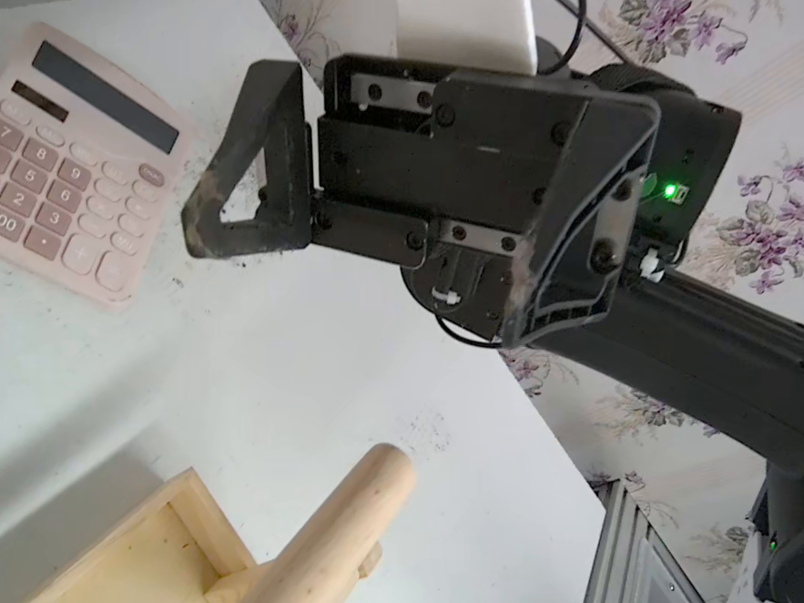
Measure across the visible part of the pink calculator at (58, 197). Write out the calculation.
Actual size ≈ 14.8 cm
Opposite edges: (21, 265), (127, 74)
Size in pixels = √((127 − 21)² + (265 − 74)²) = 218 px
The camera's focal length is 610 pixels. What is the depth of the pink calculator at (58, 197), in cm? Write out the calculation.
Distance from the camera = focal length × actual size / size in pixels = 610 × 14.8 / 218 = 41.4 cm
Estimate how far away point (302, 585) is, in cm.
14.2
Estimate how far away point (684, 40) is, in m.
0.54
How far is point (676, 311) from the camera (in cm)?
30.0
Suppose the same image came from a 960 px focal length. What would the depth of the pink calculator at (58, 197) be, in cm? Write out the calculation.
Distance from the camera = focal length × actual size / size in pixels = 960 × 14.8 / 218 = 65.2 cm
